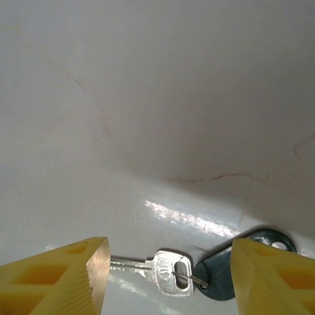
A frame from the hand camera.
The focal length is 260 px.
[INFO] Gripper-view vertical move to the key seen at (171, 270): Down.
[INFO] the key seen at (171, 270) along-axis offset from the gripper tips: 2 centimeters.
